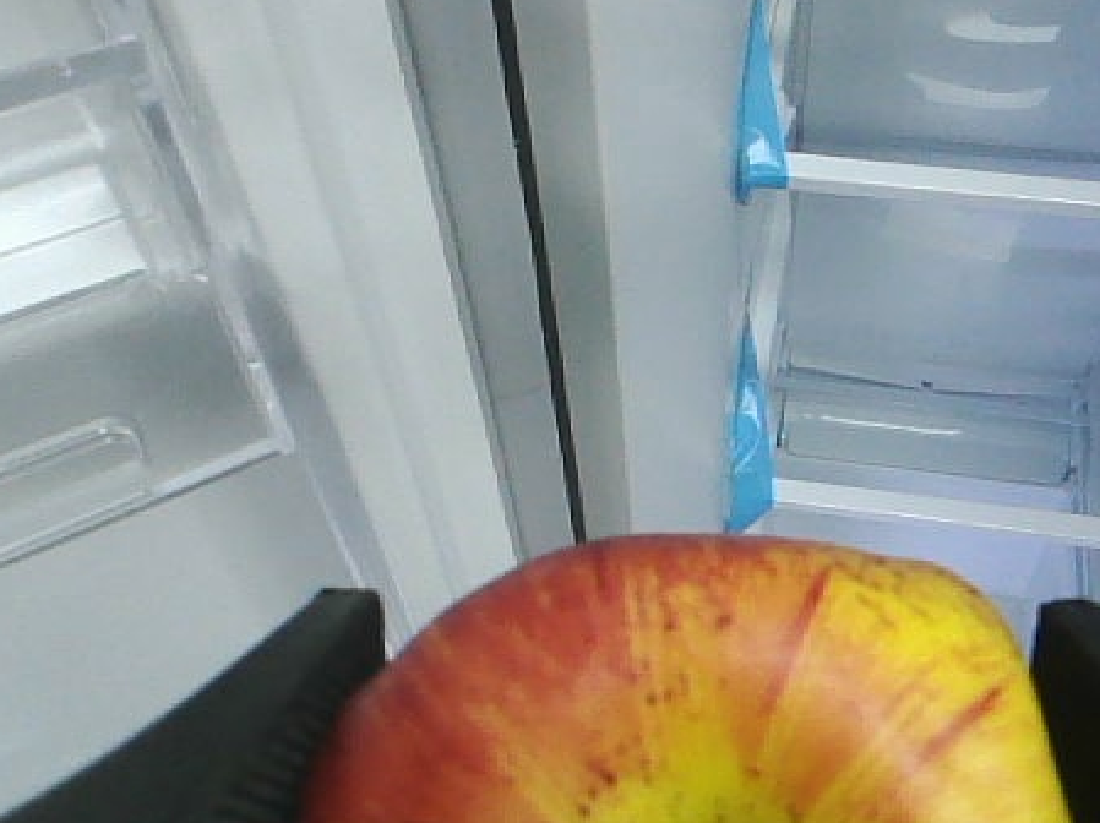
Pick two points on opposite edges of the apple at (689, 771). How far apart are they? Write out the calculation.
True span ≈ 5.8 cm
Edge pixels: (322, 771), (1054, 771)
Apparent span = 1054 - 322 = 732 px
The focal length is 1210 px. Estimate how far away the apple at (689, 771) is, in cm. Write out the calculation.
Distance = focal length × true span / apparent span = 1210 × 5.8 / 732 = 9.6 cm
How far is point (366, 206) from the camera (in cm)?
26.6
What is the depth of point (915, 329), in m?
1.118
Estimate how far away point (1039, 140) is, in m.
0.943
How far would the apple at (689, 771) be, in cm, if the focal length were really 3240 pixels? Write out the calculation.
Distance = focal length × true span / apparent span = 3240 × 5.8 / 732 = 25.7 cm
